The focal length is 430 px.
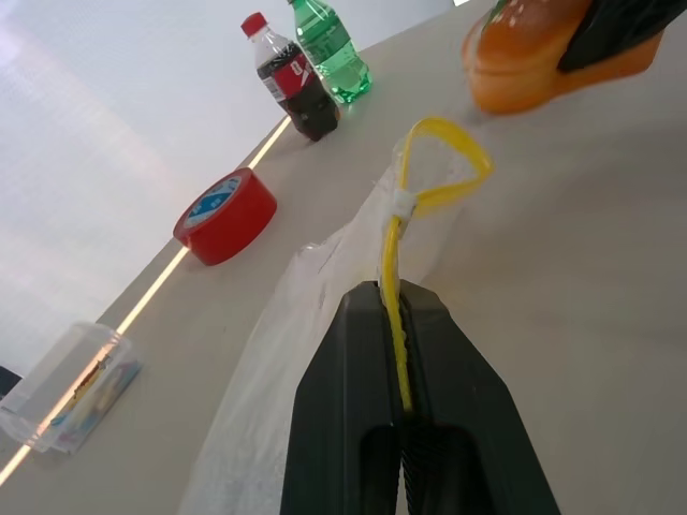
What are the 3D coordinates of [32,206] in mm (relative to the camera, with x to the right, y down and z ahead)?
(-507, -89, 680)

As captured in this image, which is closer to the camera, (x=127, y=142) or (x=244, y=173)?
(x=244, y=173)

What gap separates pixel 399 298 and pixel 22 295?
2.655 ft

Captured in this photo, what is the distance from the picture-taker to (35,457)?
39.6 centimetres

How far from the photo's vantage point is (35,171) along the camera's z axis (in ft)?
2.223

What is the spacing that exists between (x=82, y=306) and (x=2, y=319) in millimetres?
111

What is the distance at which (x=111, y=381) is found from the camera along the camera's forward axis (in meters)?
0.378

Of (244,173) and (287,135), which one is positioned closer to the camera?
(244,173)

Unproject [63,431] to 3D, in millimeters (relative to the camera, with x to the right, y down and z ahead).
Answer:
(-236, 144, 352)

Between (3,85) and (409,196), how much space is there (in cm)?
80.3

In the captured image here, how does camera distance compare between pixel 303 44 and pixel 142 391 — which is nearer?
pixel 142 391

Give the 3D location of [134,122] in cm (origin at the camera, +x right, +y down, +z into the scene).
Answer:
(-38.3, -25.3, 76.7)

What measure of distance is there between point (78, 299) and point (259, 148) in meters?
0.414

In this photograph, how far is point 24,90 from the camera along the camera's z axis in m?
0.655

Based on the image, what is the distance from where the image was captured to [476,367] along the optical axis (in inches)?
2.59

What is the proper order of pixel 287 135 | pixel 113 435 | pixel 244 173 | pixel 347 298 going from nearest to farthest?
pixel 347 298
pixel 113 435
pixel 244 173
pixel 287 135

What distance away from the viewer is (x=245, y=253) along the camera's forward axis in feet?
1.481

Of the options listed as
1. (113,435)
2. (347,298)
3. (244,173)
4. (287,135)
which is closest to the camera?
(347,298)

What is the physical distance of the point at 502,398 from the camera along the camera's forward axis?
6.3 cm

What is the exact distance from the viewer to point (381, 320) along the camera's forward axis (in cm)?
7.4

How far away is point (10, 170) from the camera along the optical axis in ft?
2.153

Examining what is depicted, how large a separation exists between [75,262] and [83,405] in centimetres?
45.5

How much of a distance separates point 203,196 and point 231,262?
0.121 meters
